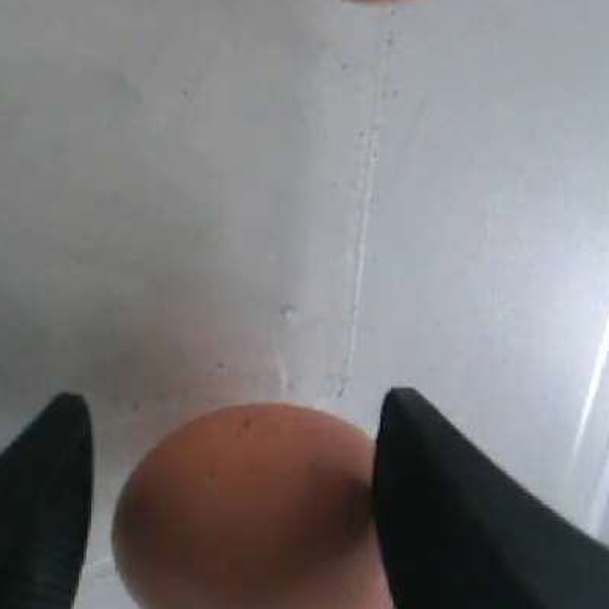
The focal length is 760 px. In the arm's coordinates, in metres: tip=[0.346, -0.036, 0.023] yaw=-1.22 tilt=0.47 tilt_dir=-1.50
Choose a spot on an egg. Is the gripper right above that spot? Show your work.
Egg: pixel (251, 540)
Spot straight below the gripper: (237, 447)
Gap right in the picture ≈ -0.005 m
Gap up in the picture ≈ -0.002 m
Picture right, in the arm's axes = (cos(yaw), sin(yaw)) = (cos(-1.22), sin(-1.22)) = (0.344, -0.939)
Picture up, in the arm's axes = (-sin(yaw), cos(yaw)) = (0.939, 0.344)
Move = gap right × picture right + gap up × picture up = -0.005 × (0.344, -0.939) + (-0.002) × (0.939, 0.344) = (-0.004, 0.004) m
Target = tip + move = (0.346, -0.036) + (-0.004, 0.004) = (0.342, -0.032) m
Distance to move = √((-0.004)² + 0.004²) = 0.006 m
Lined up (within 0.02 m)? 0.006 < 0.02, so yes
